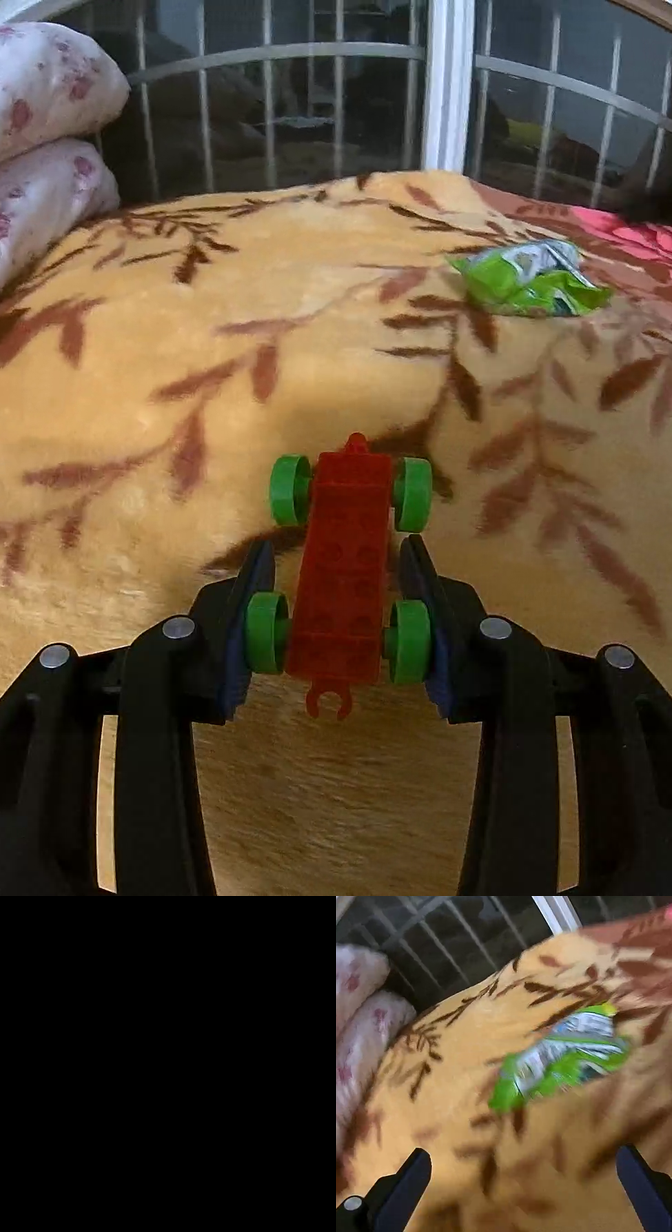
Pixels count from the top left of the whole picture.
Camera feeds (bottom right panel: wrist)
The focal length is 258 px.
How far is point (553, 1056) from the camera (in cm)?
21.7
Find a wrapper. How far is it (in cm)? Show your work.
Position in the image: (559, 1059)
Edge pixels: (498, 1078), (615, 1033)
Size in the image = √((615 - 498)² + (1078 - 1033)²) = 125 px
True size ≈ 11.4 cm
Depth = focal length × true size / size in the image = 258 × 11.4 / 125 = 23.5 cm
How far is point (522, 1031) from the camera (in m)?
0.33
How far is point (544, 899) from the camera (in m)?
0.37
